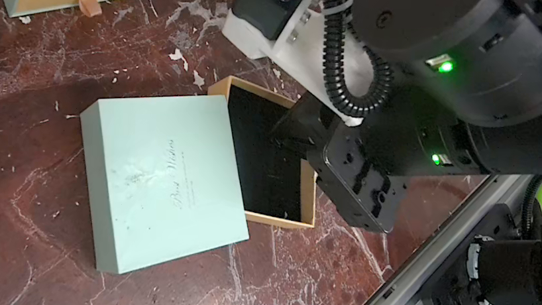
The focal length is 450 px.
Can you estimate how wide the mint-green jewelry box @ (164, 189) actually is? A rough figure will do.
about 4 inches
Depth reading at the mint-green jewelry box @ (164, 189)? A rough figure will do.
about 11 inches
